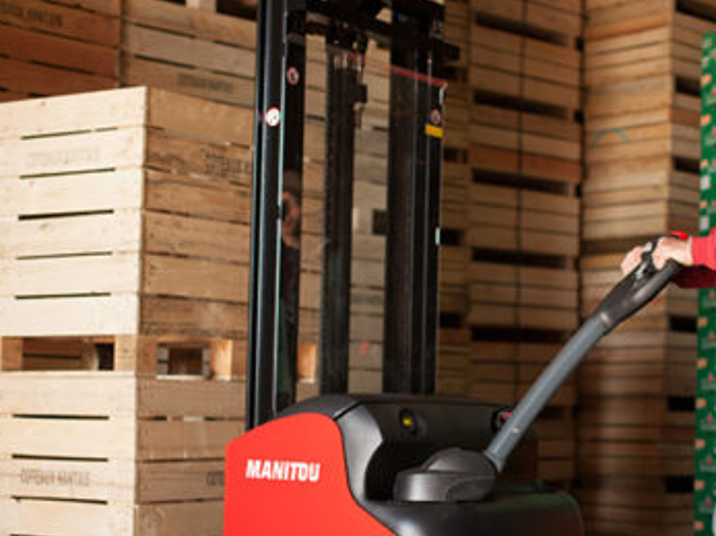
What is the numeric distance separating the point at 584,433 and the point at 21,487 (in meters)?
4.55

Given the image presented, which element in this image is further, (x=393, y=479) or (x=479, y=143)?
(x=479, y=143)

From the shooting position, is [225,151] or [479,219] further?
[479,219]

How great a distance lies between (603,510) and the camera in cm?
865

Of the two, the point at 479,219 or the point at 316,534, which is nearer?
the point at 316,534

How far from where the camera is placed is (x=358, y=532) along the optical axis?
13.3 feet

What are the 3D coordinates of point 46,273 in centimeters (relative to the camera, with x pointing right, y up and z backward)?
(-104, -2, -504)

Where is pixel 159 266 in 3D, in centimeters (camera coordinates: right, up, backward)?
(-64, 0, -483)

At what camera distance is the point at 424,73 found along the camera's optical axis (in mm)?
5169

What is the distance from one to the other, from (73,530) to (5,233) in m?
1.07

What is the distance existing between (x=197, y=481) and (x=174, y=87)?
2.21 metres

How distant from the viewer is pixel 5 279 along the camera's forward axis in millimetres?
5179

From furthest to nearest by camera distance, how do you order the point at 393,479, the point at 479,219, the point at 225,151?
the point at 479,219, the point at 225,151, the point at 393,479

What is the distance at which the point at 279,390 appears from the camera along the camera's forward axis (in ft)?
14.8

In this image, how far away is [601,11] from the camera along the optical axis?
29.9ft

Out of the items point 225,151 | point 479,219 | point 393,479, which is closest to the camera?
point 393,479

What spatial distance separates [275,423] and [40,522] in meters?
1.16

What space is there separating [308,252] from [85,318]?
2.80ft

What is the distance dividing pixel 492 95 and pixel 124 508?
4686 mm

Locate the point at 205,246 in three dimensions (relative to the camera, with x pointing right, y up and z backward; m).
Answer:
(-0.51, 0.07, -4.97)

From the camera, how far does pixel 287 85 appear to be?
4.57m

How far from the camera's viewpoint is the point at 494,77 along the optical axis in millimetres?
8738

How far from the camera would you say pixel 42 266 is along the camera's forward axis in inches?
199
